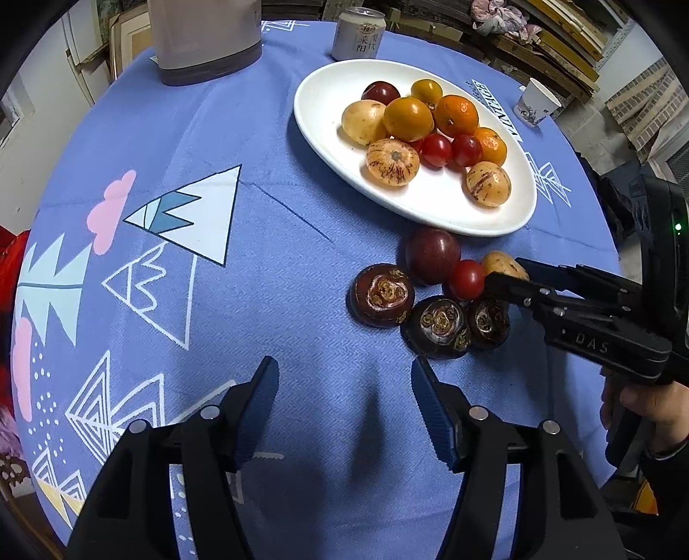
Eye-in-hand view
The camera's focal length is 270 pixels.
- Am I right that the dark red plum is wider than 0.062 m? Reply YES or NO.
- NO
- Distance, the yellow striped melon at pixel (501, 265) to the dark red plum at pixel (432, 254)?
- about 0.064 m
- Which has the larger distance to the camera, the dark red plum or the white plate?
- the white plate
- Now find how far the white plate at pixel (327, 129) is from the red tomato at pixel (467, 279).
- about 0.173 m
